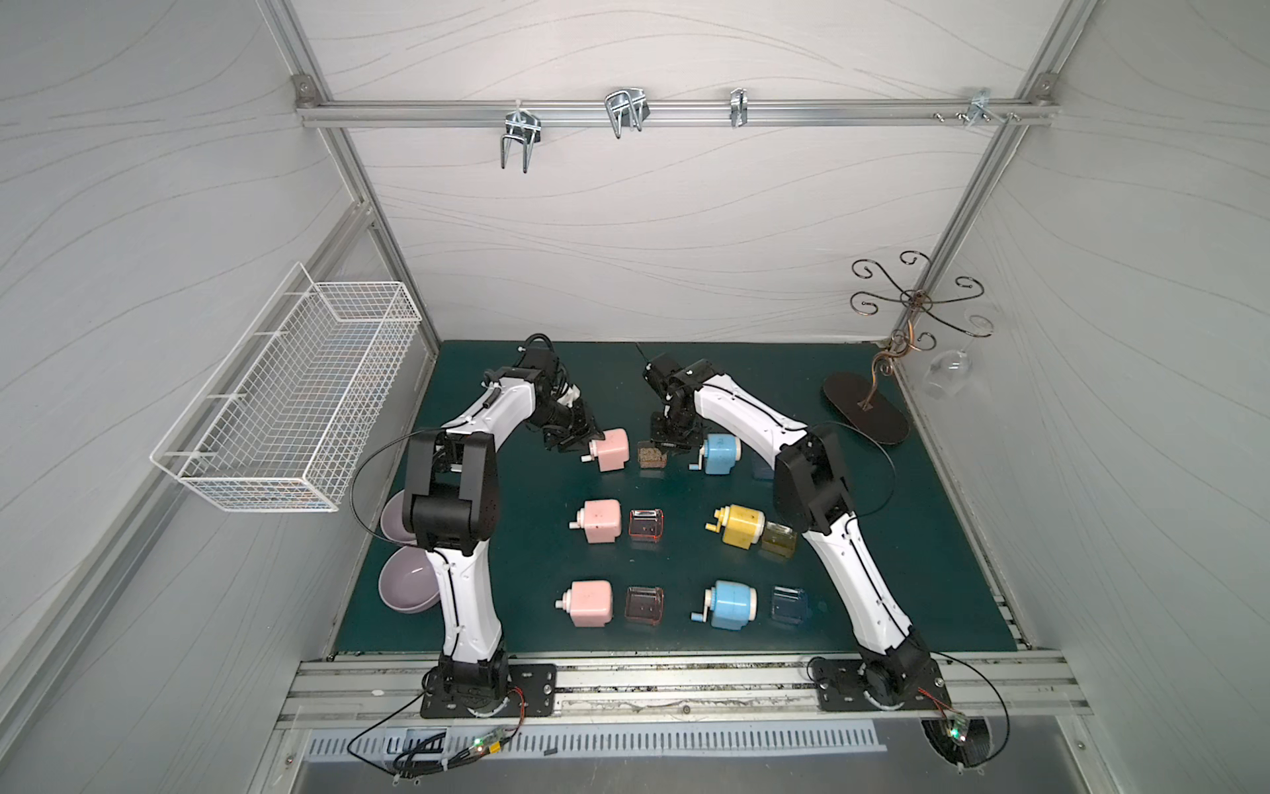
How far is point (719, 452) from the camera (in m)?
0.94
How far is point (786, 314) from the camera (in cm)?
120.4
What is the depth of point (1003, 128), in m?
0.85
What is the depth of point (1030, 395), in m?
0.83
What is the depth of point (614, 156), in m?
0.91
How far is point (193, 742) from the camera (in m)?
0.59
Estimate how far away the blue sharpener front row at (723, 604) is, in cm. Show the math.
Endpoints: (723, 579), (723, 630)
Real size ≈ 7.9 cm
Size in the image = 630 - 579 = 51 px
Focal length ≈ 480 px
Distance from the camera = focal length * real size / size in the image = 480 * 7.9 / 51 = 74.4 cm
